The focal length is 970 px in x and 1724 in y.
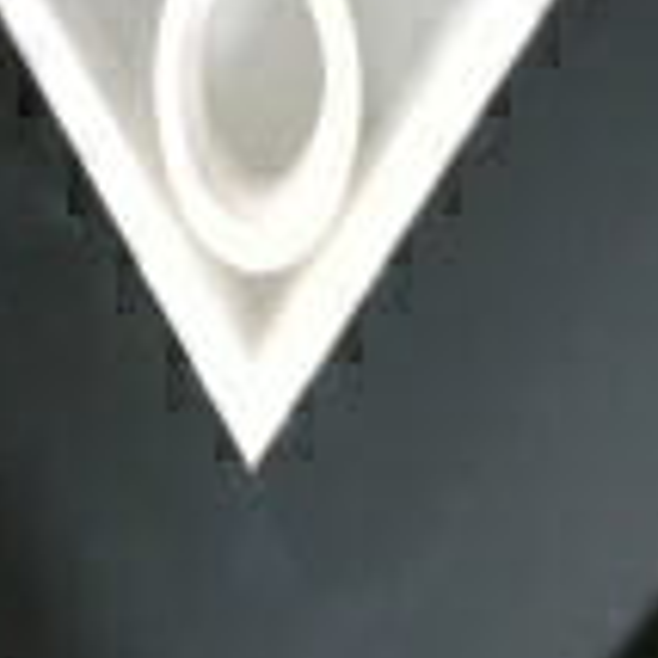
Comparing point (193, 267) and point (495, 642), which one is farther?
point (495, 642)

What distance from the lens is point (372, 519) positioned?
7.64 inches

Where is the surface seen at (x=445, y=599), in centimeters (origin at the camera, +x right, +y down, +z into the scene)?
(2.4, 3.1, 19.7)

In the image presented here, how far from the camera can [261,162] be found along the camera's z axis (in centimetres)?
18.2

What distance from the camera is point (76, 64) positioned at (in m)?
0.159

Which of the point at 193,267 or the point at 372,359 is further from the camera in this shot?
the point at 372,359

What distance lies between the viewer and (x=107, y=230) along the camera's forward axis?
0.606ft

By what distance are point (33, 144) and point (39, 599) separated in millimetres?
51

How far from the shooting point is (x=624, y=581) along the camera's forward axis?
199 mm

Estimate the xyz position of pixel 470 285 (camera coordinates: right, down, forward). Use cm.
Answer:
(2.7, -0.5, 18.9)

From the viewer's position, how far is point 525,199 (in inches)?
7.36

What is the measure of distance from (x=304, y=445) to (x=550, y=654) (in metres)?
0.057

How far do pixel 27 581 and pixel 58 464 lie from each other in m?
0.015

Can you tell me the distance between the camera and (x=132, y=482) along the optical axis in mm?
191

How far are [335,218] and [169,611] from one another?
0.199 feet

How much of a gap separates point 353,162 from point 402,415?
0.103 feet

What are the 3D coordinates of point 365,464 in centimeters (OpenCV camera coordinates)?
(0.7, 1.5, 19.2)

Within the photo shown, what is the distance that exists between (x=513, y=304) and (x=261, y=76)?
55 millimetres

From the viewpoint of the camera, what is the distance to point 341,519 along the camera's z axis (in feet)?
0.636

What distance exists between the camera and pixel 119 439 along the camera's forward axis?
0.621 ft

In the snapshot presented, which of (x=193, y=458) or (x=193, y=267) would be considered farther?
(x=193, y=458)
